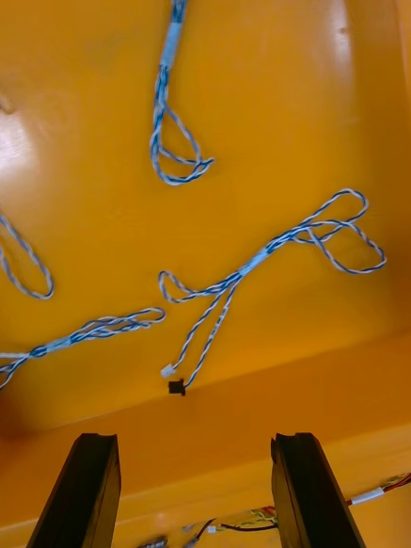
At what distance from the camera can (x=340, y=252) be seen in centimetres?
21.6

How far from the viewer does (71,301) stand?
22.0 centimetres

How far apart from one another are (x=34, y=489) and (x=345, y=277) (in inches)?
8.59

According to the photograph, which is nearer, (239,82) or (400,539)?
(239,82)

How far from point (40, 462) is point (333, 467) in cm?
17.2

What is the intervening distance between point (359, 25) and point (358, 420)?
196 millimetres

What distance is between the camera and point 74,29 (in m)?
0.173

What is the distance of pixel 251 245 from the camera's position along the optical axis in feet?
0.696

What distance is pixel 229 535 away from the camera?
29.0 centimetres

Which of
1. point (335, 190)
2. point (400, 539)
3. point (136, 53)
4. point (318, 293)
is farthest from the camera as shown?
point (400, 539)

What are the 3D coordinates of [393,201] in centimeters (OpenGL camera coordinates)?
(10.5, 4.1, -20.7)

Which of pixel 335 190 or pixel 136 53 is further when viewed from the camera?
pixel 335 190

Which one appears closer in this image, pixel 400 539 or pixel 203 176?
pixel 203 176

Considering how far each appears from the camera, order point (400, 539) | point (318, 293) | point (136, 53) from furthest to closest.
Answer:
point (400, 539), point (318, 293), point (136, 53)

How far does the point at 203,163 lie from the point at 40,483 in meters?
0.204

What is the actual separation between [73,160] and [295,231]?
0.126 meters

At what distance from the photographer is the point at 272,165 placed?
198mm

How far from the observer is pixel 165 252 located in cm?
21.2

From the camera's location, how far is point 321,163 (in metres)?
0.199

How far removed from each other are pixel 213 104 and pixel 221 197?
0.047m

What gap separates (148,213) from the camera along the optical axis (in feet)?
0.669

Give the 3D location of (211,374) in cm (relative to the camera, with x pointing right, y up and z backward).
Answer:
(0.4, -6.4, -24.1)

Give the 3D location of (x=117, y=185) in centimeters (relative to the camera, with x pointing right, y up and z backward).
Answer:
(-4.8, 4.8, -19.8)
